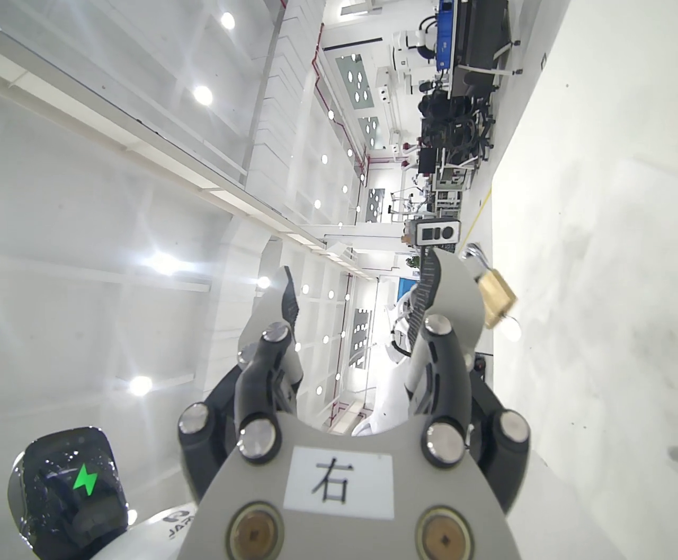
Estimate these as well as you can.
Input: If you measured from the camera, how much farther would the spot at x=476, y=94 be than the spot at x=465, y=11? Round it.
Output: 1.3 metres
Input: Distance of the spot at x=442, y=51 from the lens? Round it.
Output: 2.4 metres
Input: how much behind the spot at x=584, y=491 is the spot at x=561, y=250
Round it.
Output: 0.1 metres
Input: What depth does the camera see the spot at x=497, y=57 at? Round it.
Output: 2.5 metres
